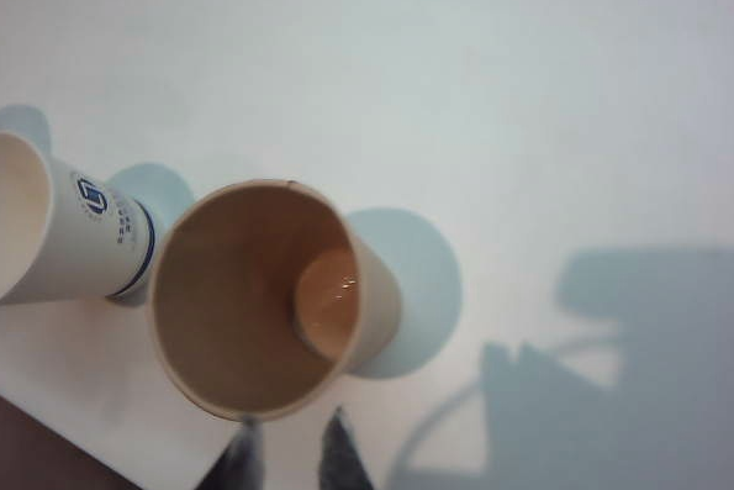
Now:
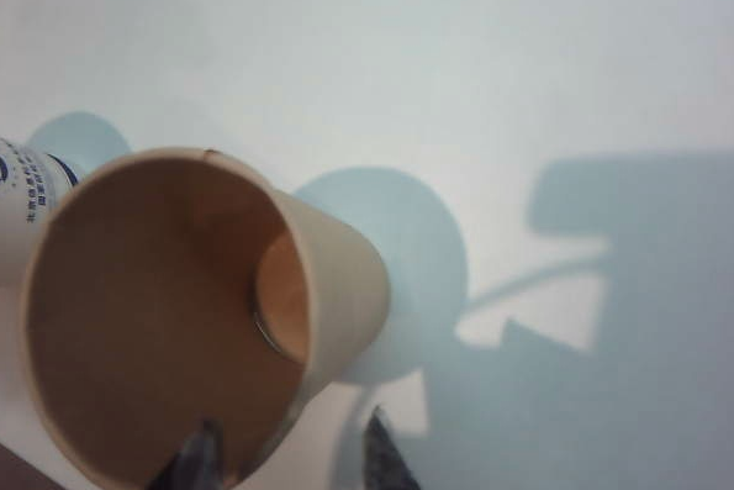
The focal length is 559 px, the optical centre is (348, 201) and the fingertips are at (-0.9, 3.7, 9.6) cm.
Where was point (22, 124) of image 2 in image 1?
[102, 170]
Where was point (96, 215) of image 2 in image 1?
[203, 226]
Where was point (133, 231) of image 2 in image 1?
[222, 241]
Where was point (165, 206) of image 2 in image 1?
[246, 224]
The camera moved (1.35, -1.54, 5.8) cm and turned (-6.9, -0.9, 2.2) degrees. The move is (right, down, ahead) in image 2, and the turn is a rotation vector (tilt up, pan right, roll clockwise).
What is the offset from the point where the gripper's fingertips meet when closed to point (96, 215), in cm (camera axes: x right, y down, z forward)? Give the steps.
In image 1: (203, 226)
Lens distortion: small
With the camera's turn undone = (203, 226) rotated by (6.9, 0.9, -2.2) degrees = (212, 164)
Disparity in x = 212 − 96 = 116 px
Pixels from centre = 212 − 348 = -136 px
Depth = (focal length × move right − pixels from centre × move ahead) ÷ disparity = (559 × 1.35 − (-136) × 5.8) ÷ 116 = (754.65 − (-788.8)) ÷ 116 = 1543.45 ÷ 116 = 13.3 cm
Right of the camera = (x − centre x) × depth ÷ focal length = (96 − 348) × 13.3 ÷ 559 = -6.0 cm
Down from the camera = (y − centre y) × depth ÷ focal length = (215 − 201) × 13.3 ÷ 559 = 0.3 cm
From the fingertips = (right, down, depth) − fingertips = (-6.0, 0.3, 13.3) − (-0.9, 3.7, 9.6) = (-5.1, -3.4, 3.7) cm
Between the fingers? no
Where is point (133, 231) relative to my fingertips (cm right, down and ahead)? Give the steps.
In image 1: (222, 241)
Lens distortion: small
With the camera's turn undone = (222, 241) rotated by (6.9, 0.9, -2.2) degrees = (232, 178)
Disparity in x = 232 − 133 = 99 px
Pixels from centre = 232 − 348 = -116 px
Depth = (focal length × move right − pixels from centre × move ahead) ÷ disparity = (559 × 1.35 − (-116) × 5.8) ÷ 99 = (754.65 − (-672.8)) ÷ 99 = 1427.45 ÷ 99 = 14.4 cm
Right of the camera = (x − centre x) × depth ÷ focal length = (133 − 348) × 14.4 ÷ 559 = -5.5 cm
Down from the camera = (y − centre y) × depth ÷ focal length = (231 − 201) × 14.4 ÷ 559 = 0.8 cm
From the fingertips = (right, down, depth) − fingertips = (-5.5, 0.8, 14.4) − (-0.9, 3.7, 9.6) = (-4.6, -2.9, 4.8) cm
Between the fingers? no
